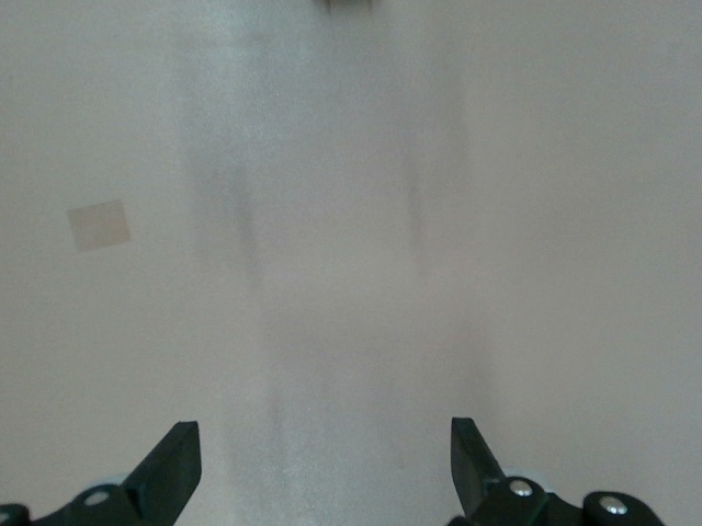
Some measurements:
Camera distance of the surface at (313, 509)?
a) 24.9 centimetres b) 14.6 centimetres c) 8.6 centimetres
a
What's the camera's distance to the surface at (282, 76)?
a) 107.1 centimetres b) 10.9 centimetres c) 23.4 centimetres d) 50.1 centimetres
c
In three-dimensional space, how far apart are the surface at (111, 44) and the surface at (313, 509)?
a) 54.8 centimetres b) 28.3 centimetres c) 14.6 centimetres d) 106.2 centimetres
b
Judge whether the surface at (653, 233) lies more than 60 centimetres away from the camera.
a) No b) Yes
a
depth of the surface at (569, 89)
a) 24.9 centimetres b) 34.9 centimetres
a
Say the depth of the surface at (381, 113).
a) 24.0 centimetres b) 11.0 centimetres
a
